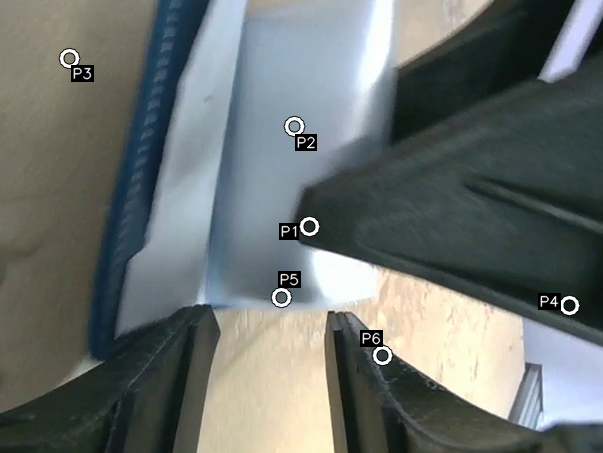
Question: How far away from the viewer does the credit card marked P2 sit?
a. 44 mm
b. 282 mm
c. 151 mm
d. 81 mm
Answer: c. 151 mm

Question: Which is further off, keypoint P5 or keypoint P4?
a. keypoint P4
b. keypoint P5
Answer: b. keypoint P5

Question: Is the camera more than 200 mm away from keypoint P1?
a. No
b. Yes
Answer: a. No

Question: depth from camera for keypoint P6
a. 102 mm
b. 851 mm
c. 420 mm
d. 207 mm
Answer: a. 102 mm

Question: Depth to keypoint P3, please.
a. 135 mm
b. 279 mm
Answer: a. 135 mm

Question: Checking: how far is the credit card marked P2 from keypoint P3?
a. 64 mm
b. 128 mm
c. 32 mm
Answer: a. 64 mm

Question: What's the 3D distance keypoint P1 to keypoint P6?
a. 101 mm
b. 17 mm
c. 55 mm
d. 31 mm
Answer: d. 31 mm

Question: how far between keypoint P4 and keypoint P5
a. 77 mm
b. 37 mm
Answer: a. 77 mm

